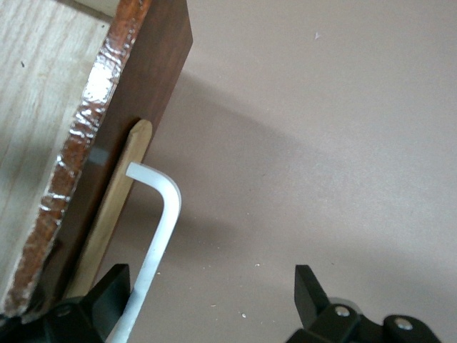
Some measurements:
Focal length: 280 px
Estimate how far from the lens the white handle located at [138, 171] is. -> 12.7 cm.
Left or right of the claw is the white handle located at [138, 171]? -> Left.
